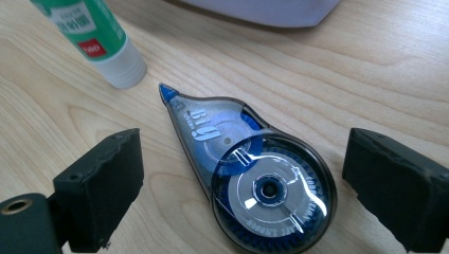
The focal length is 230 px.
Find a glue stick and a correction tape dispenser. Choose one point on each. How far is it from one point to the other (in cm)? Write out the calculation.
Glue stick: pixel (97, 36), depth ≈ 10.9 cm
Correction tape dispenser: pixel (254, 179), depth ≈ 9.2 cm
Offset across the image ≈ 9.6 cm
Depth offset = 10.9 − 9.2 = 1.7 cm
Total distance = √(offset across the image² + depth offset²) = √(9.6² + 1.7²) = 9.7 cm
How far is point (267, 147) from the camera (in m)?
0.10
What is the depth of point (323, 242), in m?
0.09
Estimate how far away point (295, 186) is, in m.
0.09
